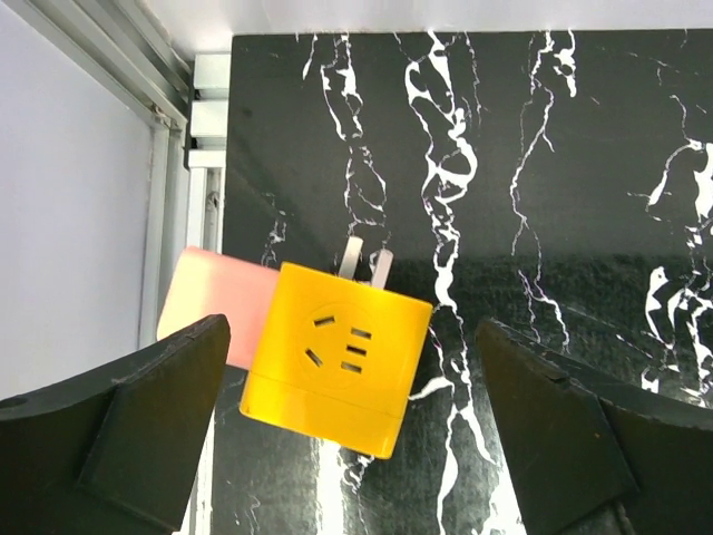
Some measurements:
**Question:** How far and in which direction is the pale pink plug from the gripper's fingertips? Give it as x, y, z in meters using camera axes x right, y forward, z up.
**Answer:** (-0.057, 0.025, 0.014)

